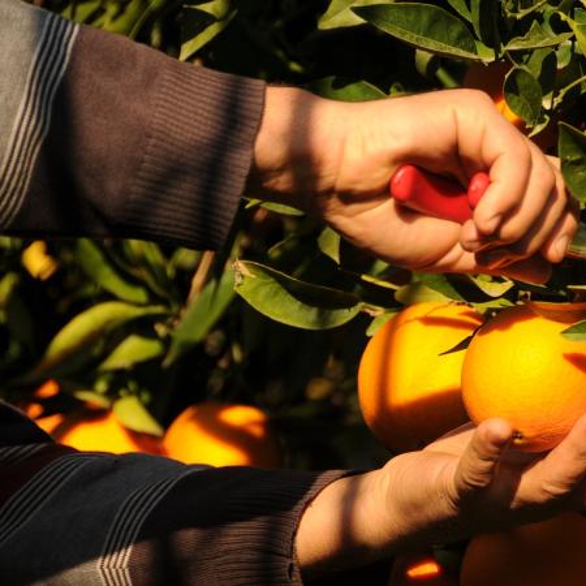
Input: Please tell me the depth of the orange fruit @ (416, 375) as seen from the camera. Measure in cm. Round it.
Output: I'd say 98 cm.
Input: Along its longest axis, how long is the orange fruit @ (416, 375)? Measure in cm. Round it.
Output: I'd say 8 cm.
